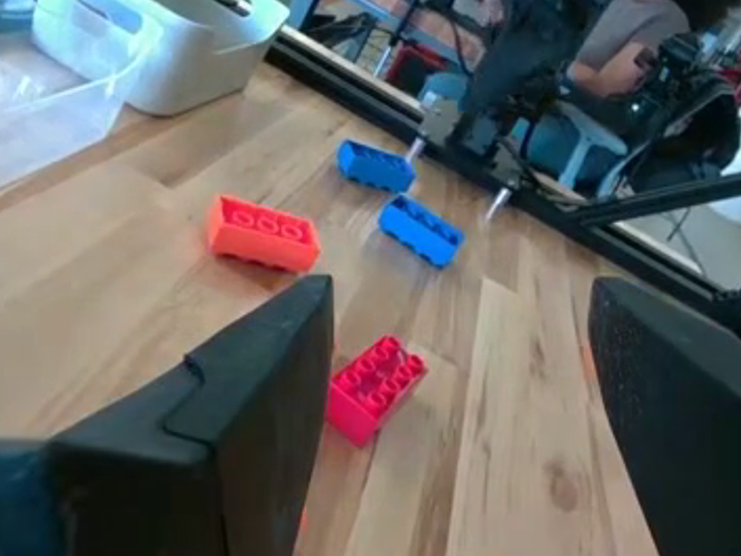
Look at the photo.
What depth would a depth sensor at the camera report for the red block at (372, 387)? 0.341 m.
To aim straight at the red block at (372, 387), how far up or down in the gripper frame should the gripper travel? 0.152 m down.
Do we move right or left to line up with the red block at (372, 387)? Left.
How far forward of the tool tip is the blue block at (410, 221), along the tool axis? 0.397 m.
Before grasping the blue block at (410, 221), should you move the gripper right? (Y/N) N.
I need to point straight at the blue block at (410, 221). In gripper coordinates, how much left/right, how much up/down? 0.013 m left and 0.147 m down.
